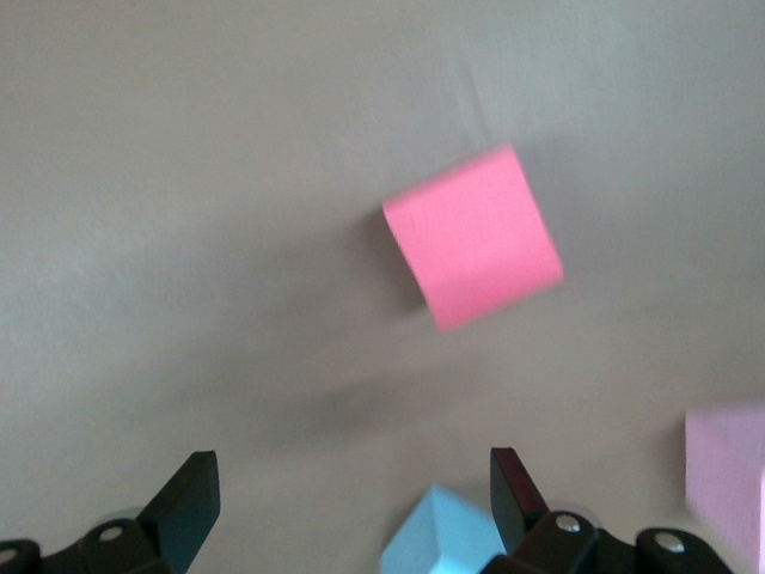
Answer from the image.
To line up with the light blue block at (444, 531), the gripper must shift right.
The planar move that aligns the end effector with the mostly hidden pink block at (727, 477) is 19.5 cm to the right and 5.1 cm down.
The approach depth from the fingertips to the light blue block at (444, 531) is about 8.1 cm.
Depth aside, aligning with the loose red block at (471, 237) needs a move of 4.8 cm to the right and 7.7 cm up.
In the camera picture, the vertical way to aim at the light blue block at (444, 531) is down.
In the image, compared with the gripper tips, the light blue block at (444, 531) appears lower.
